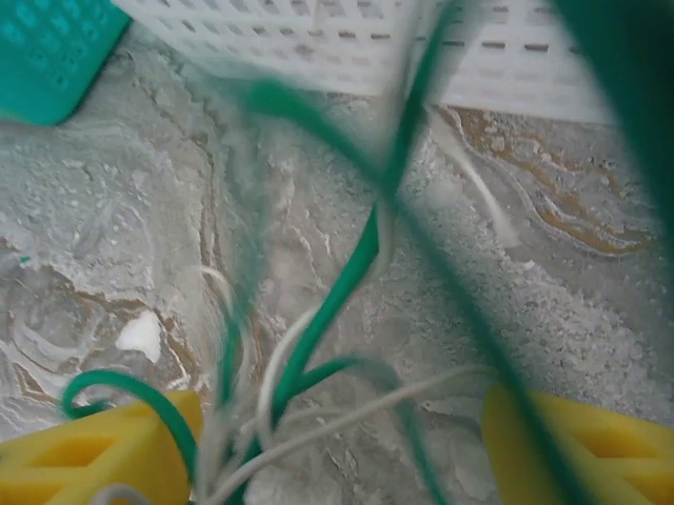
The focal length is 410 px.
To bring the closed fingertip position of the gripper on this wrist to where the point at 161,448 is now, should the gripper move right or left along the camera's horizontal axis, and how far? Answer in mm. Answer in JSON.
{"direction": "left", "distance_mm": 33}

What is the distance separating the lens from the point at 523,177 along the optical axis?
146 mm

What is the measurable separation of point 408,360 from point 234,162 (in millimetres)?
111

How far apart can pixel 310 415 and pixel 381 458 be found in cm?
2.6

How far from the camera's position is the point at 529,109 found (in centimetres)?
14.1

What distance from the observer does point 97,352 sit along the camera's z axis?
0.531ft

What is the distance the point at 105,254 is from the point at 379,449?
140 millimetres

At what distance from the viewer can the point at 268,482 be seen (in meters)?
0.130

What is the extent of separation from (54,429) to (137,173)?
0.145 metres

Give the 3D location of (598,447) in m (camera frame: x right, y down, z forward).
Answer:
(0.046, 0.034, 0.072)

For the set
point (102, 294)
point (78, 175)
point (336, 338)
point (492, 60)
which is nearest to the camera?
point (492, 60)

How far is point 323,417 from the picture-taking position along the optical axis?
5.23 inches

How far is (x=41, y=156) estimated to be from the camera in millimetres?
213

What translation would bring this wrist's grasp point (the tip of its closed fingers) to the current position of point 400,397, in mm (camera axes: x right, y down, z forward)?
(19, 10, 36)

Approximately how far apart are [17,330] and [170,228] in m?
0.080

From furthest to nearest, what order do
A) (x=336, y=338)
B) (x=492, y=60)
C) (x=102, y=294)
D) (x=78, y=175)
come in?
(x=78, y=175) → (x=102, y=294) → (x=336, y=338) → (x=492, y=60)

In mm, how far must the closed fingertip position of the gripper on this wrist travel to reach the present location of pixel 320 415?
44

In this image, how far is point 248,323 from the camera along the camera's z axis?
5.95 inches

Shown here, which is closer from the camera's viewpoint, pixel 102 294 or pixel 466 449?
pixel 466 449

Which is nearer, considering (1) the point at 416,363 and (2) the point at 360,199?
(1) the point at 416,363

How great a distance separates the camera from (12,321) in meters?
0.178

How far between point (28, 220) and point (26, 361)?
0.071 metres

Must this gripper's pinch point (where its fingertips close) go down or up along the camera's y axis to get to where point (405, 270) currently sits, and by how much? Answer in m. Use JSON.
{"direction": "up", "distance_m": 0.029}

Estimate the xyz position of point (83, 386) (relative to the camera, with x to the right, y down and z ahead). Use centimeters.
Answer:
(-9.9, 5.2, 15.8)

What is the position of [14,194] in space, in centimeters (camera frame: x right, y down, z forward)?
(-16.5, -3.0, 20.7)

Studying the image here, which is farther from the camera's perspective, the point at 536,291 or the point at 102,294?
the point at 102,294

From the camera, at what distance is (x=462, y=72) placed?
0.126 m
